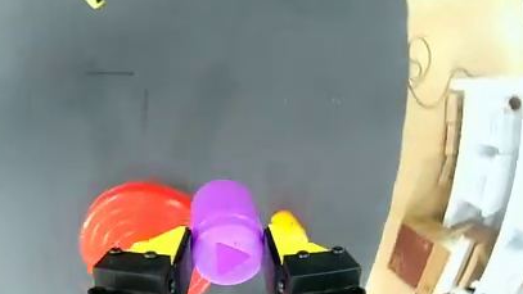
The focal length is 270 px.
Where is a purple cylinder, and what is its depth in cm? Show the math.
Position in the image: (228, 230)
Edge pixels: (192, 234), (262, 230)
Apparent size = sqrt((262 - 192)^2 + (234 - 230)^2) = 70 px
Actual size ≈ 2.9 cm
Depth = focal length * actual size / apparent size = 270 * 2.9 / 70 = 11.2 cm
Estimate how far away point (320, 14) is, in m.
0.287
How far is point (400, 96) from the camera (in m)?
0.313
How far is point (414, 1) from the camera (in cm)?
108.7
